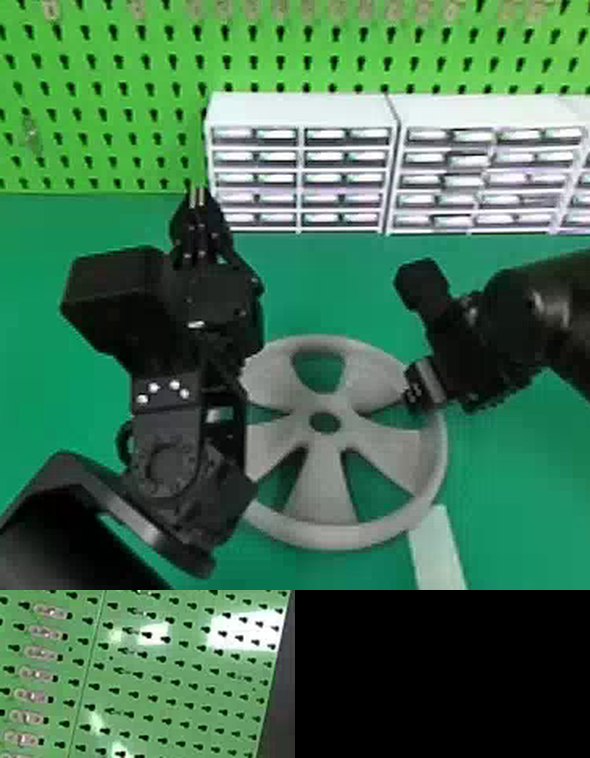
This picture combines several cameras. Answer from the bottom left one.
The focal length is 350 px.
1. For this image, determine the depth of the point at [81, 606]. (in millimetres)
Approximately 806 millimetres.
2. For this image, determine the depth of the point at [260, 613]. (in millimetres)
Approximately 940 millimetres.
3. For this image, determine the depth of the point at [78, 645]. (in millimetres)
Approximately 812 millimetres.
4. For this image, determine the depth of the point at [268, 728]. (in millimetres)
Approximately 1056 millimetres.
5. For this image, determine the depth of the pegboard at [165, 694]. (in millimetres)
Approximately 885 millimetres.
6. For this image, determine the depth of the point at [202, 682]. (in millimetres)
Approximately 910 millimetres.
